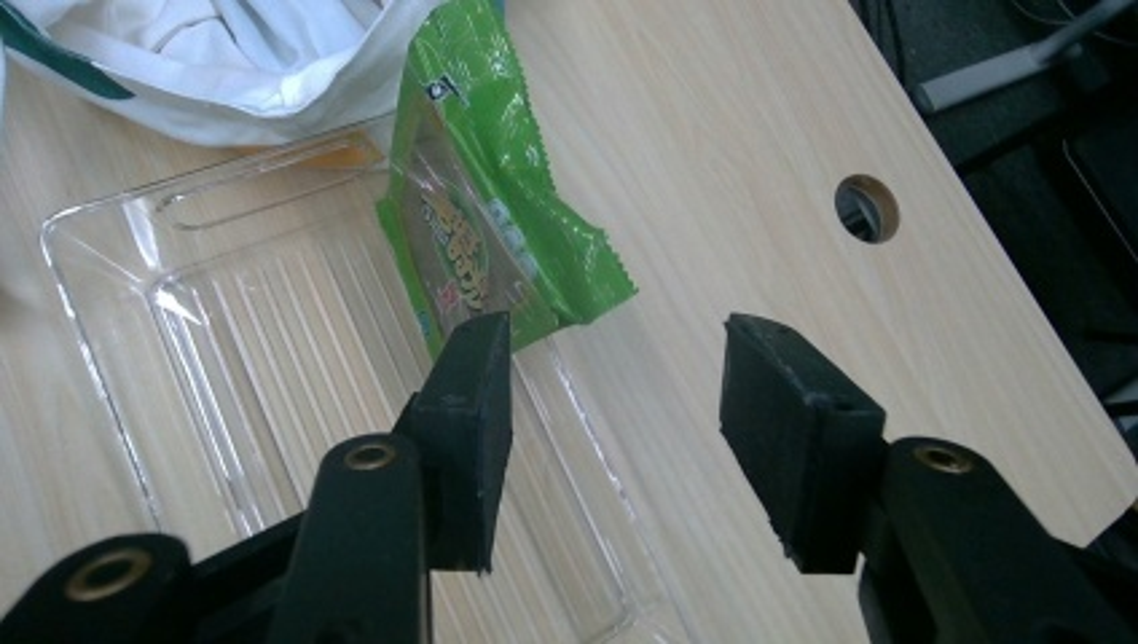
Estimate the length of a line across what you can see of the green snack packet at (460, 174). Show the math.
Actual size: about 10.3 cm
Opposite edges: (407, 65), (541, 337)
Size in the image = sqrt((541 - 407)^2 + (337 - 65)^2) = 303 px
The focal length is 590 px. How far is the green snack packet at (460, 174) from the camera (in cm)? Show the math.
Depth = focal length * actual size / size in the image = 590 * 10.3 / 303 = 20.1 cm
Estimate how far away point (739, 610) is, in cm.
30.7
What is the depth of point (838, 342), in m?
0.357
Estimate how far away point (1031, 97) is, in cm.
130.4
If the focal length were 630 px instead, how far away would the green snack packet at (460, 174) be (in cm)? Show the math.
Depth = focal length * actual size / size in the image = 630 * 10.3 / 303 = 21.4 cm
